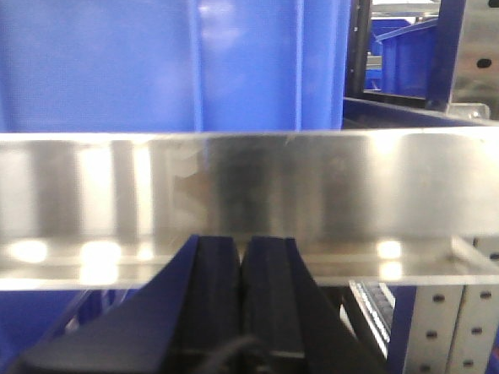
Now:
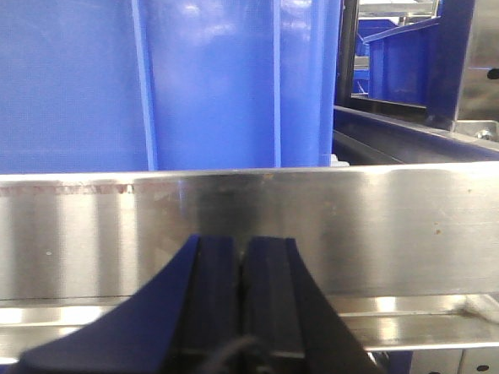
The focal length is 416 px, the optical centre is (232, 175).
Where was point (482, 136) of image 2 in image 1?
[473, 117]
